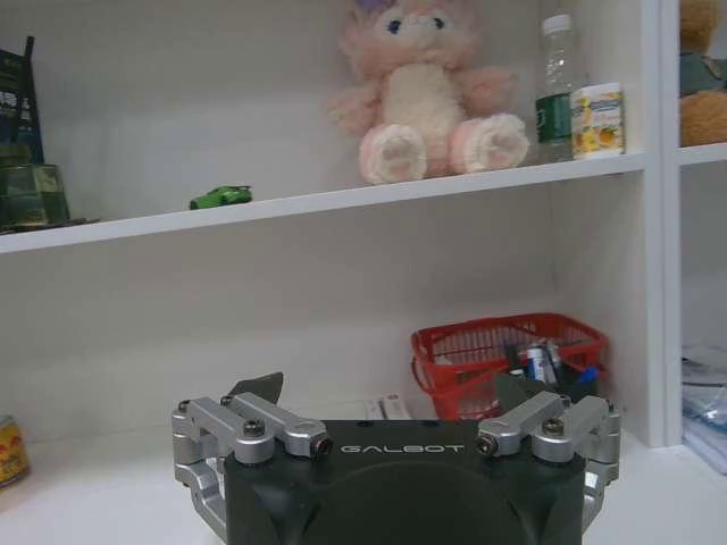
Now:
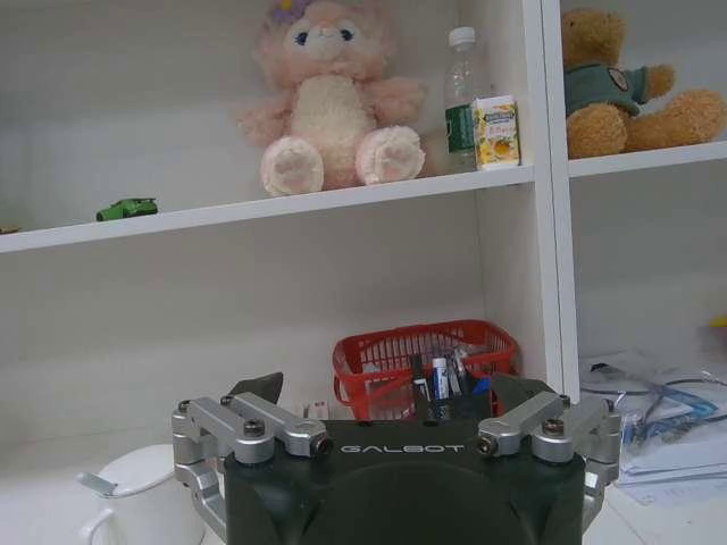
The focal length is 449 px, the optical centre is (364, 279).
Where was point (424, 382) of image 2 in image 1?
[521, 372]
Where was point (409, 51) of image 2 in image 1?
[488, 42]
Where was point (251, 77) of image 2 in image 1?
[329, 68]
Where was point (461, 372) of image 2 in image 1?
[556, 363]
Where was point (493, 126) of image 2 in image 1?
[599, 114]
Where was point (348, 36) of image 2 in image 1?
[440, 25]
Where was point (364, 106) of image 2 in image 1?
[454, 95]
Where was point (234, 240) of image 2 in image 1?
[307, 231]
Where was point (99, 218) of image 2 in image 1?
[192, 206]
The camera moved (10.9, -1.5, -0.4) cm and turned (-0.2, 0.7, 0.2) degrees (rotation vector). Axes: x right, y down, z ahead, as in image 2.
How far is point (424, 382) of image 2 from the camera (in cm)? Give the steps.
Match in image 1: (521, 372)
Lens distortion: small
Corrected for the turn = (521, 372) rotated by (0.2, -0.7, -0.2) degrees = (515, 369)
Disparity in x = 515 - 424 = 91 px
Pixels from centre = 515 - 364 = 151 px
Depth = (focal length * move right - pixels from centre * move ahead) / disparity = (449 * 10.9 - 151 * (-0.4)) / 91 = (4894.1 - (-60.4)) / 91 = 4954.5 / 91 = 54.4 cm
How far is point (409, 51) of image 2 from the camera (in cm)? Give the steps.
Match in image 1: (488, 42)
Lens distortion: small
Corrected for the turn = (488, 42) rotated by (0.2, -0.7, -0.2) degrees = (482, 40)
Disparity in x = 482 - 409 = 73 px
Pixels from centre = 482 - 364 = 118 px
Depth = (focal length * move right - pixels from centre * move ahead) / disparity = (449 * 10.9 - 118 * (-0.4)) / 73 = (4894.1 - (-47.2)) / 73 = 4941.3 / 73 = 67.7 cm
